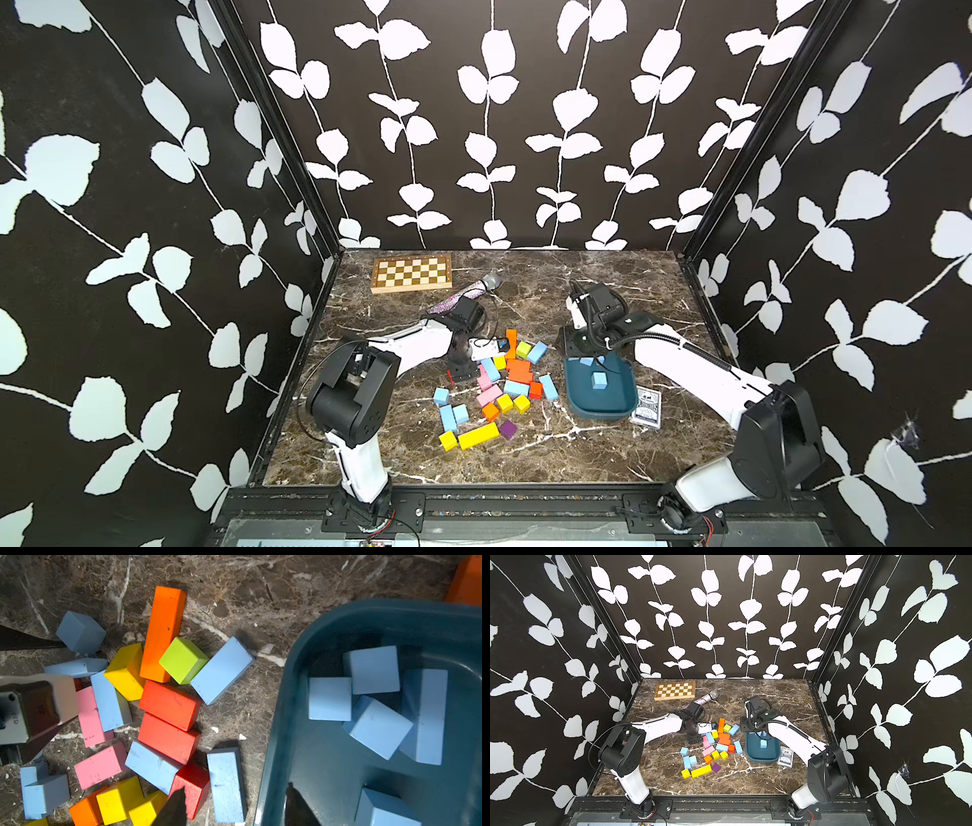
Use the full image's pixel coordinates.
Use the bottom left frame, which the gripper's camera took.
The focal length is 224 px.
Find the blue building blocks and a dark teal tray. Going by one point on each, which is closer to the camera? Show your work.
Blue building blocks: pixel (377, 725), depth ~ 15.8 cm
Dark teal tray: pixel (433, 611), depth ~ 12.2 cm
Compare the depths: 12.2 < 15.8
Closer to the camera: dark teal tray
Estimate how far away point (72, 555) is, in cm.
27.6
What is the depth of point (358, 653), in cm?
16.2
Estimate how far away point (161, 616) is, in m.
0.226
